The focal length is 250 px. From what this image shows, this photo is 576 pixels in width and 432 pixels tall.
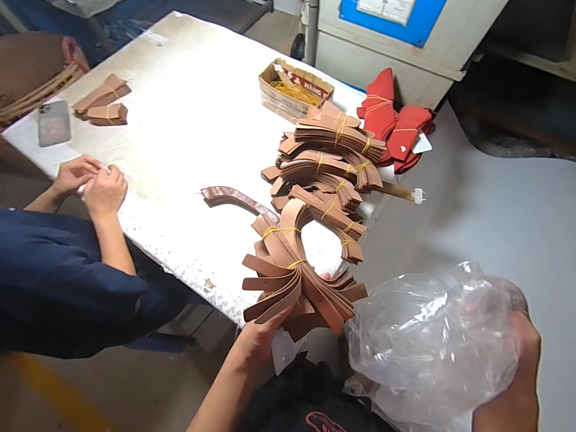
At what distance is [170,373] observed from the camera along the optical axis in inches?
50.10

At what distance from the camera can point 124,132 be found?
74.6 cm

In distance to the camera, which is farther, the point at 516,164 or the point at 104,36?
the point at 104,36

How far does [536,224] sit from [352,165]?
99.4cm

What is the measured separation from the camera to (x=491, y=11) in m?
0.533

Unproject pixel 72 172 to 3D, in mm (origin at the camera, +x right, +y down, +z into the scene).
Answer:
(-543, -110, 629)

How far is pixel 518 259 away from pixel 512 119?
593 millimetres

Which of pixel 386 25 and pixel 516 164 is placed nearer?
pixel 386 25

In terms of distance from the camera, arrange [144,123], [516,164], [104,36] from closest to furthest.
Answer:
1. [144,123]
2. [516,164]
3. [104,36]

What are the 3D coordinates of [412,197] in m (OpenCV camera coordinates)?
(0.314, -0.046, 0.629)

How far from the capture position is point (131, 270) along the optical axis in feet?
1.966

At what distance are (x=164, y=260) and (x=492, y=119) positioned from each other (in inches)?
55.92

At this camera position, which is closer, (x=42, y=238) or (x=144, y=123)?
(x=42, y=238)

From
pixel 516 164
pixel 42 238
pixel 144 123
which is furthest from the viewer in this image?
pixel 516 164

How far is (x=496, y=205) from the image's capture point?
1.109 m

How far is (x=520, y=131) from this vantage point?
107.5 cm

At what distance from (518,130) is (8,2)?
3.086 metres

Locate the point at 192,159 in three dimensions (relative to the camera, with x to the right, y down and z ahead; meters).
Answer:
(-0.287, -0.170, 0.752)

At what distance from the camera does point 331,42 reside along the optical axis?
29.95 inches

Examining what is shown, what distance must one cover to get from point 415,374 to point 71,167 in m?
0.831

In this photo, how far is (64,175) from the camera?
2.043 ft

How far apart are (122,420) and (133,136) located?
4.574 feet

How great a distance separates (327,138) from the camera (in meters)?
0.525
